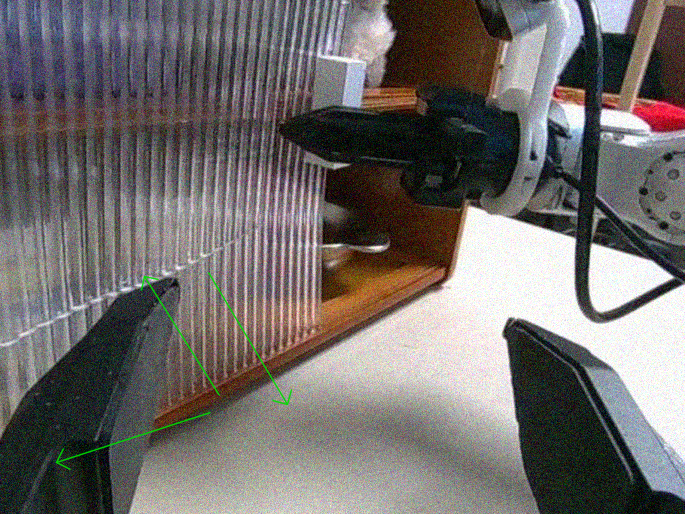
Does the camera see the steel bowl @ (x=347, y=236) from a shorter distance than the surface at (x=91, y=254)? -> No
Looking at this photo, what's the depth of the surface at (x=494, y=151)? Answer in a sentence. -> In camera coordinates, the surface at (x=494, y=151) has a depth of 0.282 metres.
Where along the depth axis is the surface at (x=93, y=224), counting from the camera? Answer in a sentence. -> The distance from the camera to the surface at (x=93, y=224) is 0.230 metres.
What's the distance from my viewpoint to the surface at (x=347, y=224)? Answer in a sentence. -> From where the picture was taken, the surface at (x=347, y=224) is about 0.488 metres away.
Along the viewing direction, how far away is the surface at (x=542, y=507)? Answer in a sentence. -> The surface at (x=542, y=507) appears at a camera distance of 0.092 metres.
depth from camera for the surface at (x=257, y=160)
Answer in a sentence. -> Measured from the camera, the surface at (x=257, y=160) is 0.293 metres away.
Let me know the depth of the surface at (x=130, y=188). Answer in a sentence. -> The surface at (x=130, y=188) appears at a camera distance of 0.239 metres.
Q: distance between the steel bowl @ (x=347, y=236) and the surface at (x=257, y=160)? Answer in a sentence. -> Measured point to point, the steel bowl @ (x=347, y=236) and the surface at (x=257, y=160) are 0.194 metres apart.
